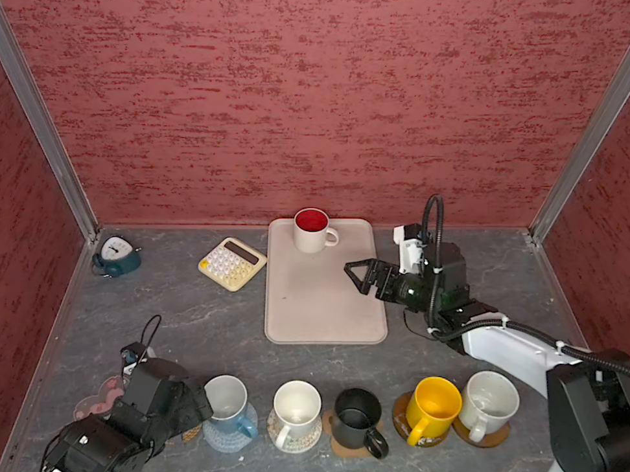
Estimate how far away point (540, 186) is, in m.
1.166
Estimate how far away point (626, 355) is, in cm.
50.6
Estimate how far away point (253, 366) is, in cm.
99.4
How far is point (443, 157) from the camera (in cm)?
109.1
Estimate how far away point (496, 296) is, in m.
1.109
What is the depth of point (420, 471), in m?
0.857
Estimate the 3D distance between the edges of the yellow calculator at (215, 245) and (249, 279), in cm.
12.7
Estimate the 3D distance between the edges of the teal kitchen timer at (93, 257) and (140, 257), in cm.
10.9
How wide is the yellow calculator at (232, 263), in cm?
12.7
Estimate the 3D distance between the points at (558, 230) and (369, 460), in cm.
78.1
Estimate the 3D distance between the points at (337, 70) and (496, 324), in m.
0.579
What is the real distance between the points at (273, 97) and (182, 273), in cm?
47.0
